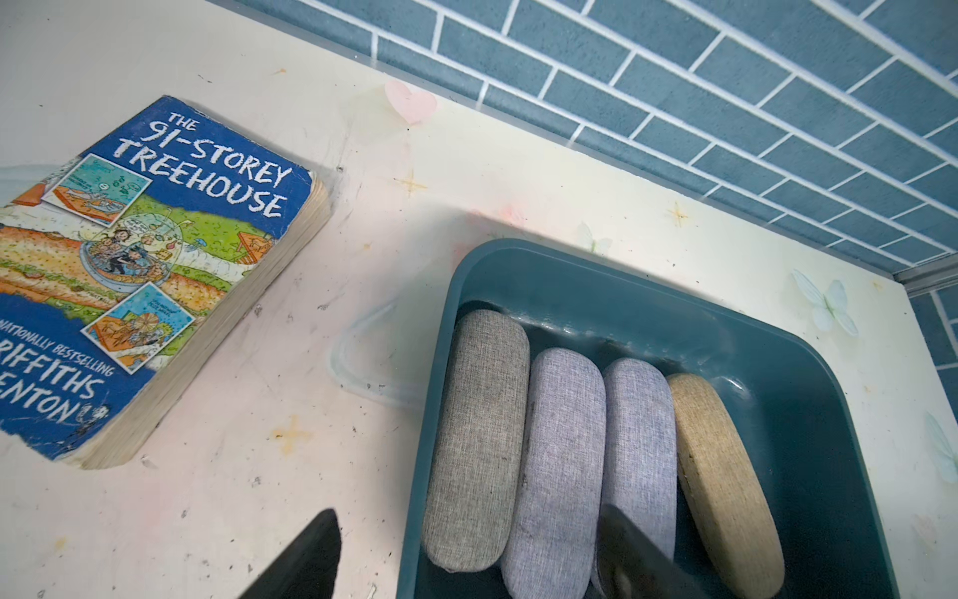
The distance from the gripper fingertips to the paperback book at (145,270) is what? about 22.9 cm
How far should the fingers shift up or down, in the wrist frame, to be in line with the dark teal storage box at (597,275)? up by 0.3 cm
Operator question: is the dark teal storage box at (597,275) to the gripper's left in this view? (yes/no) no
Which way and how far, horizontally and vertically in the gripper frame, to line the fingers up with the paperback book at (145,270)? left by 19.0 cm, up by 2.3 cm
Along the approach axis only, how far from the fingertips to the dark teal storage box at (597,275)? about 17.1 cm
